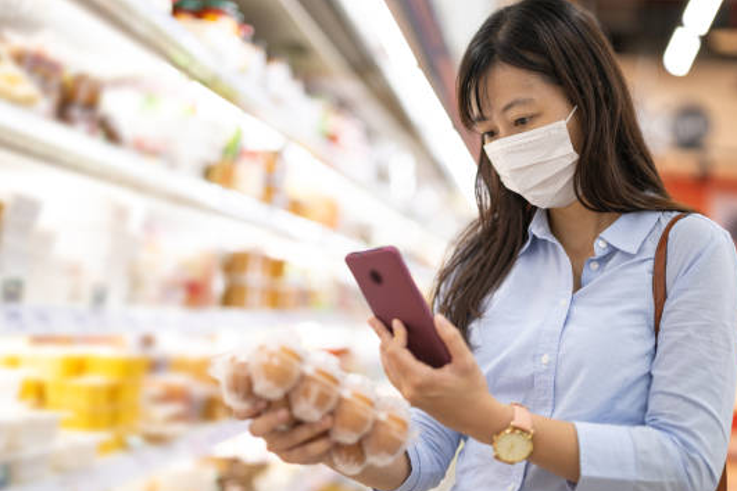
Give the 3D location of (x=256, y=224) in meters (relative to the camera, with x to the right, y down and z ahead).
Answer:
(-0.37, -0.07, 2.75)

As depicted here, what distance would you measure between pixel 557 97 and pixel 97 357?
1540 millimetres

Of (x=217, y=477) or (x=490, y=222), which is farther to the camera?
(x=217, y=477)

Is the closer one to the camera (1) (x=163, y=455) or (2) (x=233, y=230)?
(1) (x=163, y=455)

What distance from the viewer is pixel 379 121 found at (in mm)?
4877

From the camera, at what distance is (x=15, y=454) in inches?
70.8

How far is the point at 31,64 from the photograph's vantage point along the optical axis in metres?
1.87

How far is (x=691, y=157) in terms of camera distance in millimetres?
10362

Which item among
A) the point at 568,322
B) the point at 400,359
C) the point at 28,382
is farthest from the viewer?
the point at 28,382

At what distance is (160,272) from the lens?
7.96ft

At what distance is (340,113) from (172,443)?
218 cm

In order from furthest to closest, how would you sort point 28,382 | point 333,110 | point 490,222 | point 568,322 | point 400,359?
point 333,110 > point 28,382 > point 490,222 > point 568,322 > point 400,359

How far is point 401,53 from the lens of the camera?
2.96 meters

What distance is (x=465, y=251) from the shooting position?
1.61 meters

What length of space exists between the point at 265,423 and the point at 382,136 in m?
4.18

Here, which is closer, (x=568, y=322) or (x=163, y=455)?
(x=568, y=322)

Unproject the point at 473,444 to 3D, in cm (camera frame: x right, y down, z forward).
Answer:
(17, 33, 137)

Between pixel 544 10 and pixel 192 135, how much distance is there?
1.31 metres

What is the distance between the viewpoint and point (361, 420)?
108 centimetres

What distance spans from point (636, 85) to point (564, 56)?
1042 cm

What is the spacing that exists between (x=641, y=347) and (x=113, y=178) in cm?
146

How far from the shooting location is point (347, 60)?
3829mm

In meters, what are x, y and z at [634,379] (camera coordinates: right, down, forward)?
(0.39, 0.20, 1.22)
